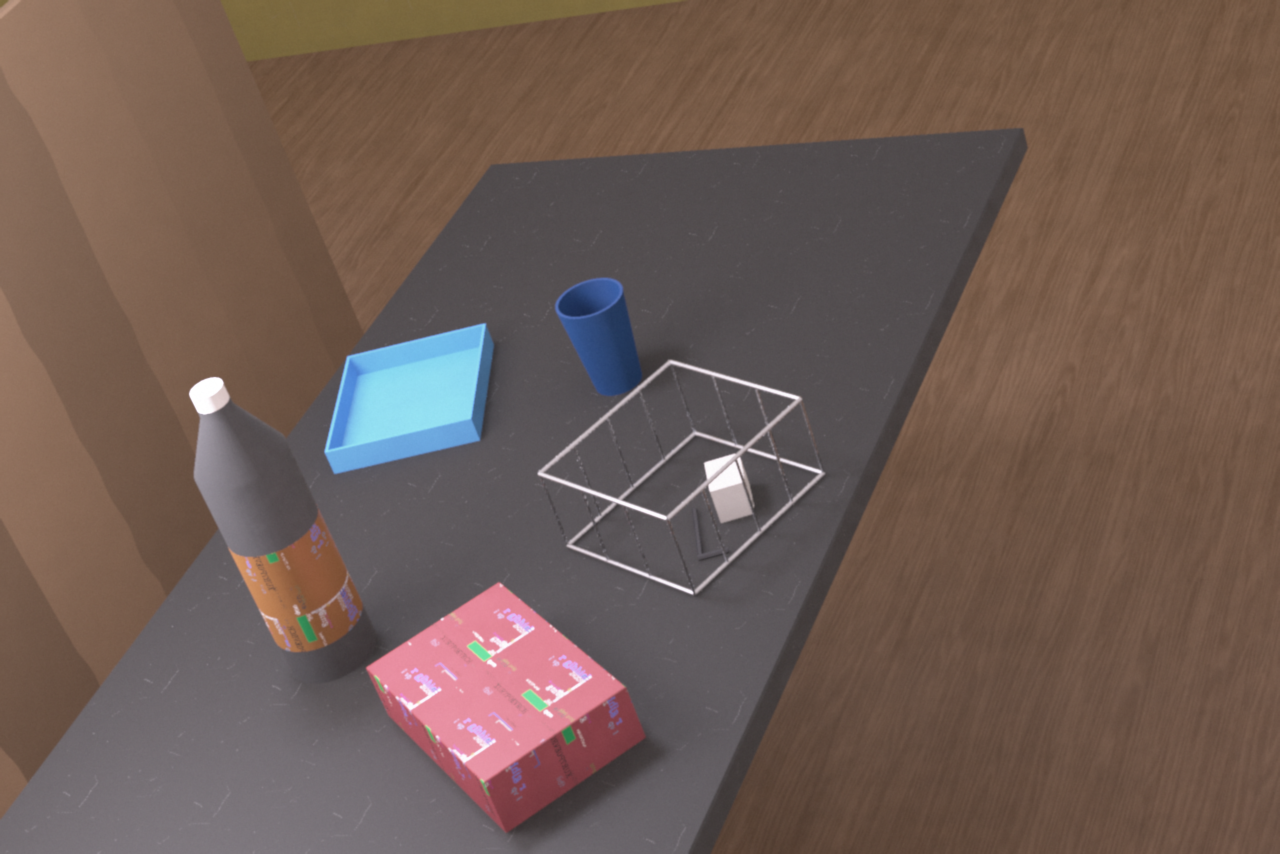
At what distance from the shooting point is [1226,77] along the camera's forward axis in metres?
4.059

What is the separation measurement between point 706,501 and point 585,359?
357 mm

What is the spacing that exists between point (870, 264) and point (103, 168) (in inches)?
36.40

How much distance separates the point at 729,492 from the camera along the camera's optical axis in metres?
2.176

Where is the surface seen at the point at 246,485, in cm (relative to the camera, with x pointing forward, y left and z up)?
(204.7, 34.4, -5.1)

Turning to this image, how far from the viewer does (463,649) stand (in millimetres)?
2053

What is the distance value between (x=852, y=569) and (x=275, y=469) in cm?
136.6

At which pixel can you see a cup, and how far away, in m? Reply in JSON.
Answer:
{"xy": [601, 334], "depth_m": 2.375}

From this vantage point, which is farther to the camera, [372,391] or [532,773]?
[372,391]

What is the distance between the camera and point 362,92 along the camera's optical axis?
5.087 meters

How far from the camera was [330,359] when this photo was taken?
124.52 inches

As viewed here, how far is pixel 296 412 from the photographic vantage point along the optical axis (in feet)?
10.144

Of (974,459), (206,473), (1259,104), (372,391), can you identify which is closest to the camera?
(206,473)

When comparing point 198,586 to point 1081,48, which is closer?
point 198,586

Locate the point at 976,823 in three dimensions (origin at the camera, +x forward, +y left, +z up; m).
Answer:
(2.807, -0.404, -0.476)

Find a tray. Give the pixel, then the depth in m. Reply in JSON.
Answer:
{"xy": [411, 399], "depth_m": 2.533}

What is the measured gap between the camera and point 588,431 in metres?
2.214

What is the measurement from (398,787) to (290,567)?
227mm

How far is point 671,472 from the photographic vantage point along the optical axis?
2285 mm
